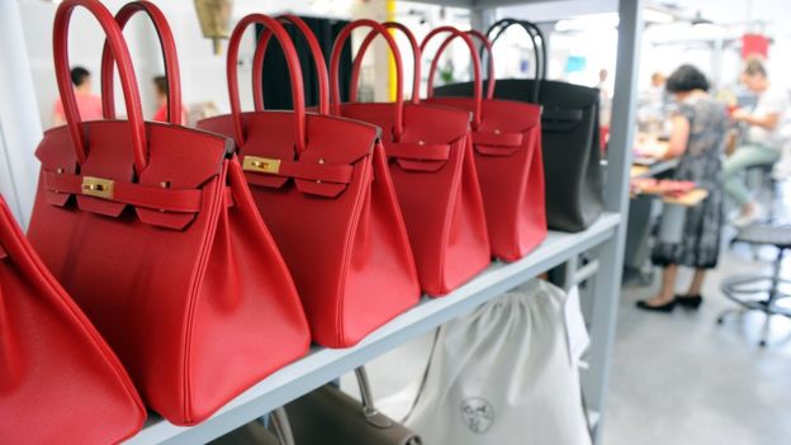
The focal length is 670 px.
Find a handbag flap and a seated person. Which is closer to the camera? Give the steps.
Handbag flap: pixel (117, 171), depth: about 77.5 cm
Seated person: pixel (756, 138), depth: about 470.6 cm
Compare the depths: 77.5 < 470.6
Closer to the camera: handbag flap
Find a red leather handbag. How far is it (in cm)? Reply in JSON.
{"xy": [323, 204], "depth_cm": 88.1}
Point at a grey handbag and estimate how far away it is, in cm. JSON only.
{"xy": [557, 136], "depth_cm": 129.0}
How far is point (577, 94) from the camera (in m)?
1.269
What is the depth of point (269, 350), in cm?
82.3
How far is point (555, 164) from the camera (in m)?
1.284
